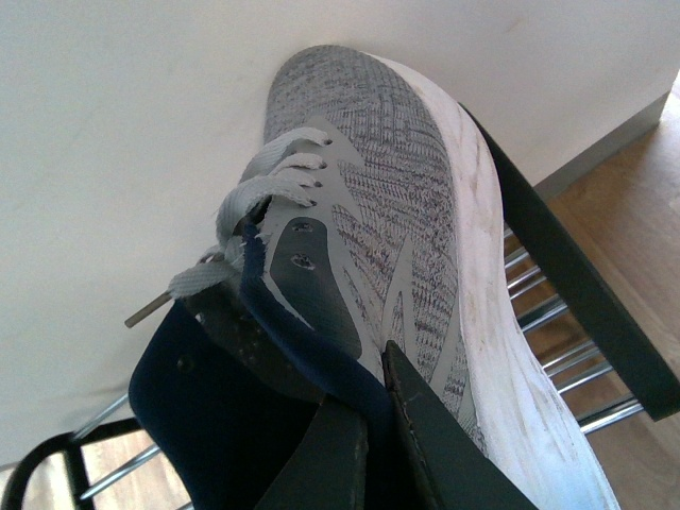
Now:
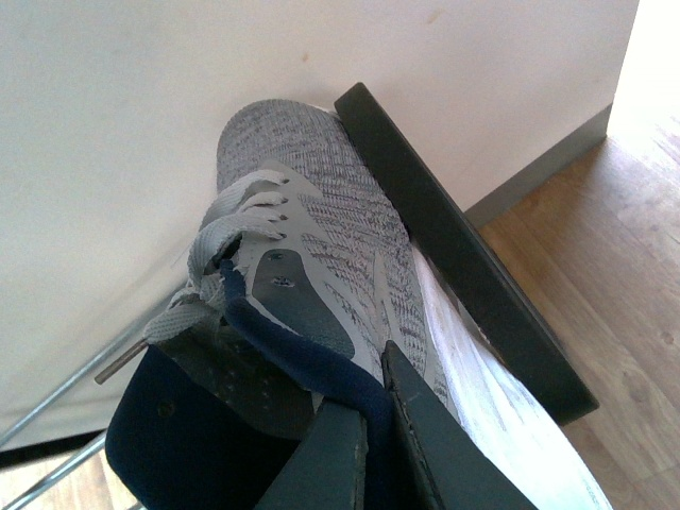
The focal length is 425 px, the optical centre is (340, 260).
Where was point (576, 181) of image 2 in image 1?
[626, 168]
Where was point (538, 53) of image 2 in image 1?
[604, 49]
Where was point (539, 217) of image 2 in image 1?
[586, 205]
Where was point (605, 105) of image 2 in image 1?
[661, 94]
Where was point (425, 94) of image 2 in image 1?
[494, 94]
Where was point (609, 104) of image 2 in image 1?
[665, 93]
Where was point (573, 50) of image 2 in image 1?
[638, 43]
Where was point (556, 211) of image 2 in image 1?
[604, 200]
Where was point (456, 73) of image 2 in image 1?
[524, 74]
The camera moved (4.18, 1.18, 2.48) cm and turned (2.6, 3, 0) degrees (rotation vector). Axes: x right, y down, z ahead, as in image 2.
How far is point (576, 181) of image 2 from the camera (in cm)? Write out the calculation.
Same point in image 1: (626, 168)
Lens distortion: small
Without the rotation = (626, 168) rotated by (-2.6, -3, 0) degrees = (593, 191)
Disparity in x = 593 - 576 = 17 px
Pixels from centre = 593 - 340 = 253 px
Depth = (focal length * move right - pixels from centre * move ahead) / disparity = (425 * 4.18 - 253 * 2.48) / 17 = (1776.5 - 627.44) / 17 = 1149.06 / 17 = 67.6 cm
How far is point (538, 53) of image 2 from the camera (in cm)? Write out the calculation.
Same point in image 1: (604, 49)
Lens distortion: small
Without the rotation = (604, 49) rotated by (-2.6, -3, 0) degrees = (569, 78)
Disparity in x = 569 - 538 = 31 px
Pixels from centre = 569 - 340 = 229 px
Depth = (focal length * move right - pixels from centre * move ahead) / disparity = (425 * 4.18 - 229 * 2.48) / 31 = (1776.5 - 567.92) / 31 = 1208.58 / 31 = 39.0 cm
